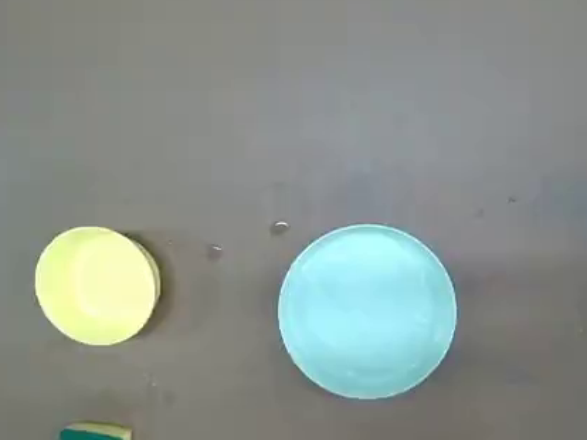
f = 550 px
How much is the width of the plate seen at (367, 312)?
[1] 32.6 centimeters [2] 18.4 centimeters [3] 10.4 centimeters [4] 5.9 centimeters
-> [2] 18.4 centimeters
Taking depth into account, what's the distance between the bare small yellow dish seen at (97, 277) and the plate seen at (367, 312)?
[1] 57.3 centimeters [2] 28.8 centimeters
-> [2] 28.8 centimeters
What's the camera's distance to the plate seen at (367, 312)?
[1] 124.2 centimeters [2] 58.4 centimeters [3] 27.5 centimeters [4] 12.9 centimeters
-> [2] 58.4 centimeters
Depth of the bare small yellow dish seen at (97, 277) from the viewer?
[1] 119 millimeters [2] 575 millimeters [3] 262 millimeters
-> [2] 575 millimeters
